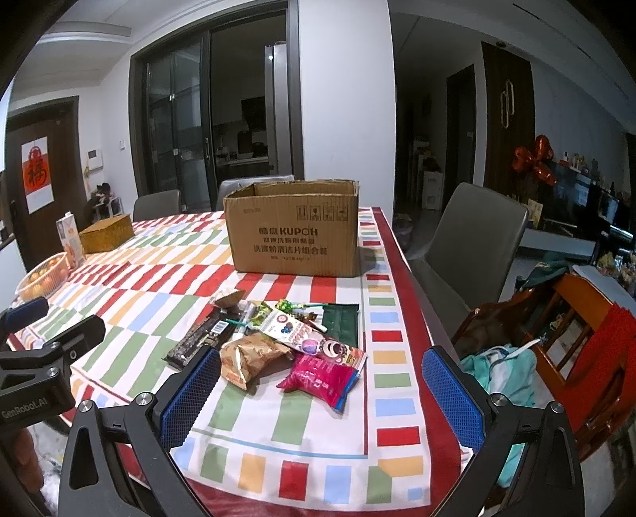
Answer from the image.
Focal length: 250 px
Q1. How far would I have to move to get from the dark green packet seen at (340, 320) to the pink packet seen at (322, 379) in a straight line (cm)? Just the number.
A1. 11.3

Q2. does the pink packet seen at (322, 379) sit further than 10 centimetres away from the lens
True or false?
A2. True

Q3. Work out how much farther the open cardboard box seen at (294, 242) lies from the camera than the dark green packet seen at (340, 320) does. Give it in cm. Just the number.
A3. 9.3

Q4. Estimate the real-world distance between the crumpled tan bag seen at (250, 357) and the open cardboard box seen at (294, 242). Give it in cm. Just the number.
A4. 22.2

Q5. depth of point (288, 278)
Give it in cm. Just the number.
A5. 44.1

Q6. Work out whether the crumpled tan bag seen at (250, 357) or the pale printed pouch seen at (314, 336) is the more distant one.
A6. pale printed pouch

